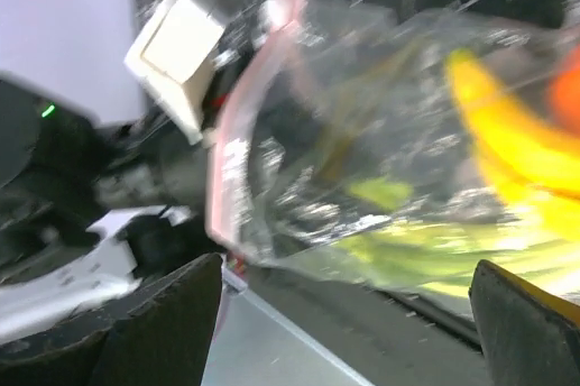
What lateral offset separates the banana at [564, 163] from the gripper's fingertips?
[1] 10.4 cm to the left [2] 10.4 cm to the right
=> [2]
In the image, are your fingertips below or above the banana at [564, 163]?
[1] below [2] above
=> [1]
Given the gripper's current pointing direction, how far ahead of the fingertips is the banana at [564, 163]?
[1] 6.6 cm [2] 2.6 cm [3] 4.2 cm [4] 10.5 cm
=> [1]
